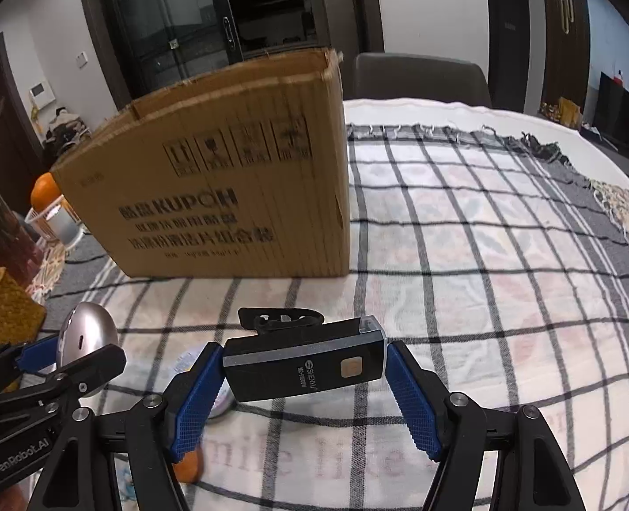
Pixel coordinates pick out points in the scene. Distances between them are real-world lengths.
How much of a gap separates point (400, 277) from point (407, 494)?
15.6cm

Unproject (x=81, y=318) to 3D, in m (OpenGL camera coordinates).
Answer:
(-0.138, -0.034, -0.114)

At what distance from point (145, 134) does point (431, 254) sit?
0.741 feet

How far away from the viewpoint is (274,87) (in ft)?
0.344

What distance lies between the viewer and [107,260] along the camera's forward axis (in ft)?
0.907

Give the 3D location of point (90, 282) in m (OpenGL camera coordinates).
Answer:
(-0.280, -0.028, -0.254)

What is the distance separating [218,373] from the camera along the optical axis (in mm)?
100

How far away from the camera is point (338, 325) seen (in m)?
0.114

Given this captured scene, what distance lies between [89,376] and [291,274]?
15.9 centimetres

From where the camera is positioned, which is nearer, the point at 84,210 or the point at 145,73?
the point at 84,210

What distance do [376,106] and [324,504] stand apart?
612mm

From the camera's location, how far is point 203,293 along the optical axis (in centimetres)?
22.0

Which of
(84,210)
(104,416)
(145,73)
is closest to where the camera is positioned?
(104,416)

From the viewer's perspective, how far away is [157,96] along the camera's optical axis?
226 millimetres

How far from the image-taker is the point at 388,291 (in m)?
0.198

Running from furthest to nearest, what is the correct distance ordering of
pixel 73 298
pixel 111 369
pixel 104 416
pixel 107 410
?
1. pixel 73 298
2. pixel 107 410
3. pixel 111 369
4. pixel 104 416

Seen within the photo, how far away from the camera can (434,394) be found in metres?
0.075

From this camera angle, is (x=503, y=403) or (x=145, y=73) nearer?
(x=503, y=403)

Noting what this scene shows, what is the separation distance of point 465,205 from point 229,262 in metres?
0.239

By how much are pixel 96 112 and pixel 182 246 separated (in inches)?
74.30

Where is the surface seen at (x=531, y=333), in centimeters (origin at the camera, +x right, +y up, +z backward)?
(16.6, -5.5, -15.2)

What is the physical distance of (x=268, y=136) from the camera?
0.407 feet
